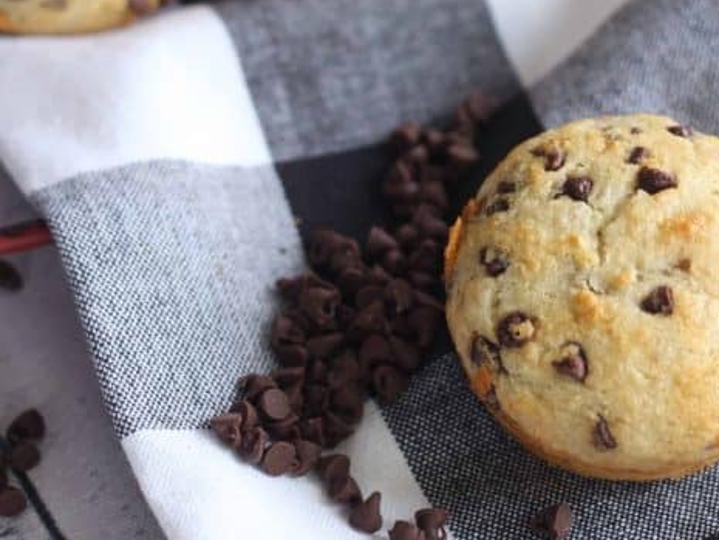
How far away from the viewer does the chocolate chip pile at x=359, y=330 sit? around 44.7 cm
